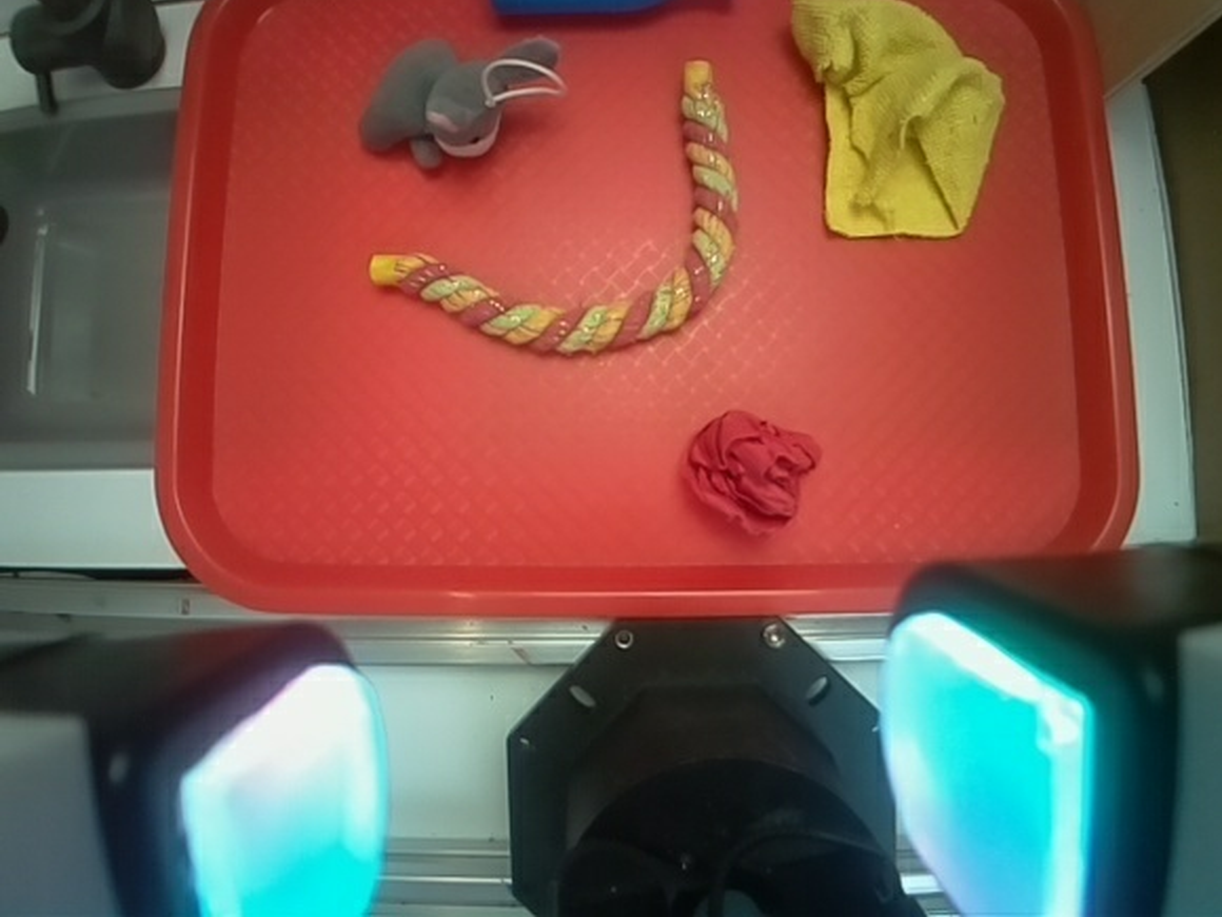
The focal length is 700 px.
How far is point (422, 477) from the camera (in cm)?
28.4
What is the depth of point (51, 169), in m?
0.319
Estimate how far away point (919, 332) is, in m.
0.289
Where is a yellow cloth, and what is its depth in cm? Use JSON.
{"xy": [907, 116], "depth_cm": 27.1}
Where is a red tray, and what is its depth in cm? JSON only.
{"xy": [424, 485], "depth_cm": 28.4}
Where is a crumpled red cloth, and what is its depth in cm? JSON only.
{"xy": [749, 471], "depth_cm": 25.2}
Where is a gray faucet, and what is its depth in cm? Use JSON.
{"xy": [85, 22], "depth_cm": 27.7}
